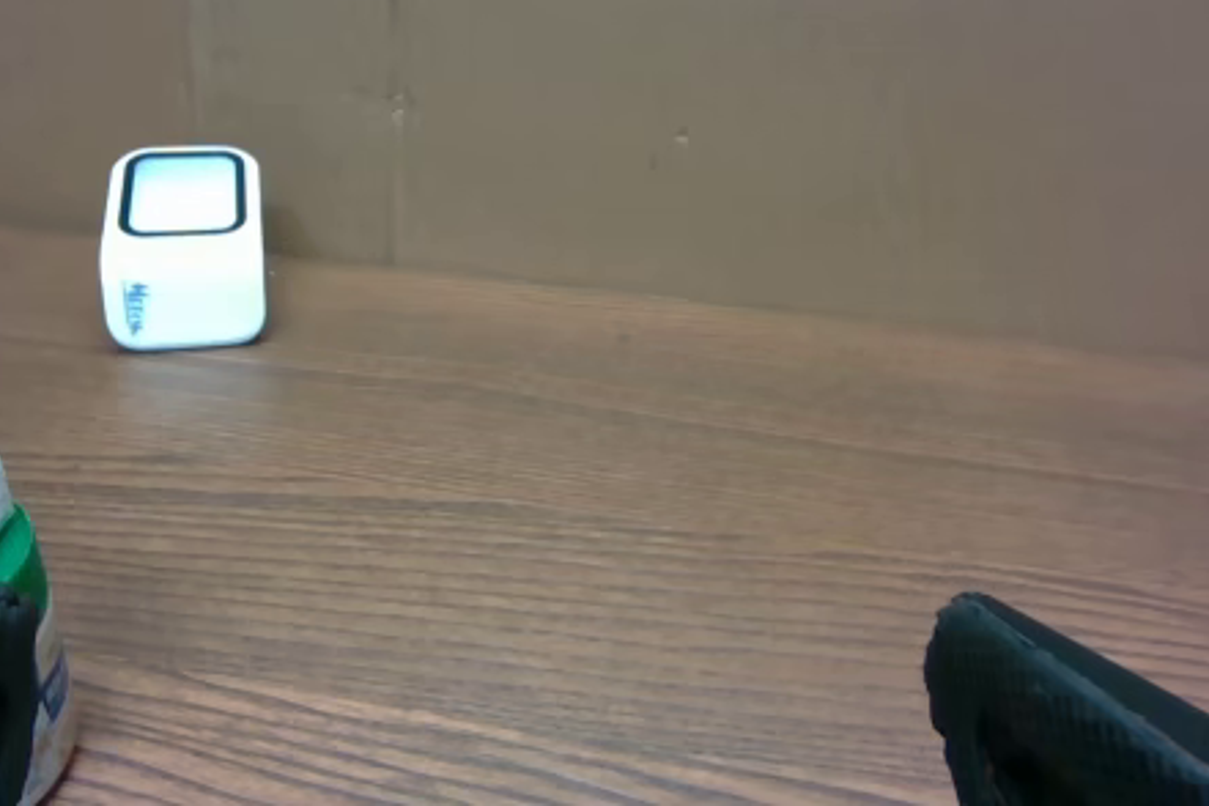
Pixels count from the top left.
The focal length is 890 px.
I'm curious how wide the white barcode scanner is. Give it in millimetres.

88

Which has the lower depth value, the green lid @ (x=9, y=563) or the white barcode scanner?

green lid

Let me check the distance from the green lid @ (x=9, y=563) to the white barcode scanner @ (x=179, y=248). Give it in millimetres.

288

